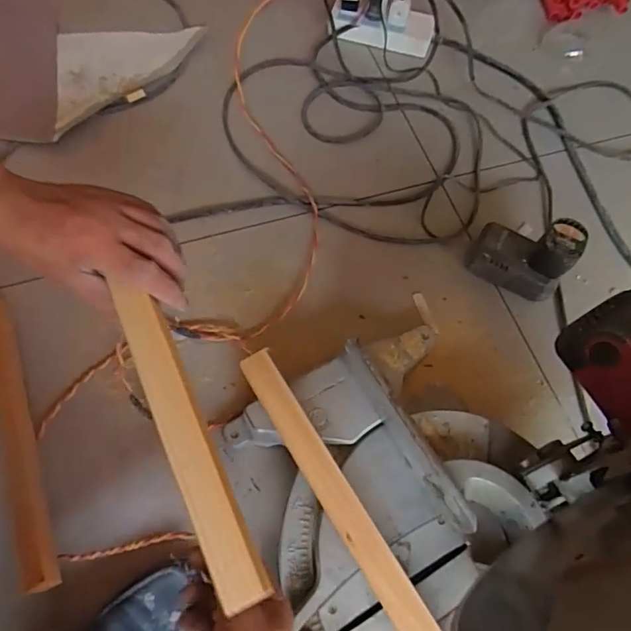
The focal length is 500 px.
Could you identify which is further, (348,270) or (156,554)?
(348,270)

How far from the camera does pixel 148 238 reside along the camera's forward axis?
40.0 cm

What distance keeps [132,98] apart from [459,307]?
592 millimetres

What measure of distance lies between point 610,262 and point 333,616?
0.555 m

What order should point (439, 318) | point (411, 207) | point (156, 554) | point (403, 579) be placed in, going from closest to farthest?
point (403, 579)
point (156, 554)
point (439, 318)
point (411, 207)

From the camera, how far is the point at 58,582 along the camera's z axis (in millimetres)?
487

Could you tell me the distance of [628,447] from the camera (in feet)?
1.309

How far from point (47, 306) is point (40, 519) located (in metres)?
0.268

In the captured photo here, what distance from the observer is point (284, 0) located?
0.826m

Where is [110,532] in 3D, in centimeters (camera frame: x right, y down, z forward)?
(-21.2, 22.4, 51.5)

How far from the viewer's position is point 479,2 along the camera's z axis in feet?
3.152

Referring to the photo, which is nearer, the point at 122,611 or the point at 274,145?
the point at 122,611

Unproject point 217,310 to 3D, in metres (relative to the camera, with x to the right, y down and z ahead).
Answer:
(-0.129, -0.006, 0.652)

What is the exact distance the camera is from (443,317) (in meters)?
0.659

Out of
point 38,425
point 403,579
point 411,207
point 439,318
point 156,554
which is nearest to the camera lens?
point 403,579

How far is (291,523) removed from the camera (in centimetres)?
50.1

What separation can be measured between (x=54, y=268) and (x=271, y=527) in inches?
13.60

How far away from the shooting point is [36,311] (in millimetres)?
639

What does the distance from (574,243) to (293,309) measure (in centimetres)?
34.7

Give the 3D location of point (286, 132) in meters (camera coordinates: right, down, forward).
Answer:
(-0.045, -0.288, 0.783)

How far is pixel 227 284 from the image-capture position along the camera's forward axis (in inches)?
26.37

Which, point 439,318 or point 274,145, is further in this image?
point 274,145

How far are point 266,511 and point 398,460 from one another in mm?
160
